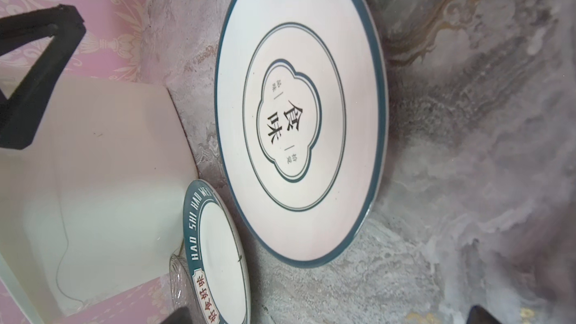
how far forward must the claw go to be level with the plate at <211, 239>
The plate at <211, 239>: 0.199 m.
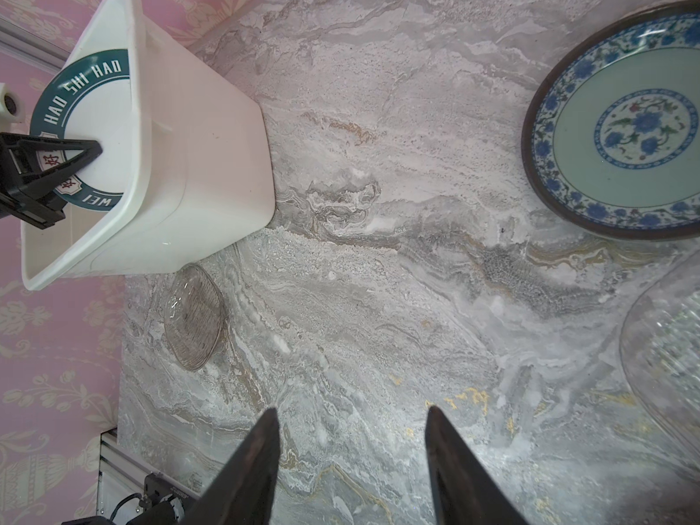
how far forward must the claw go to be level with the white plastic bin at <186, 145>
The white plastic bin at <186, 145>: 0.247 m.
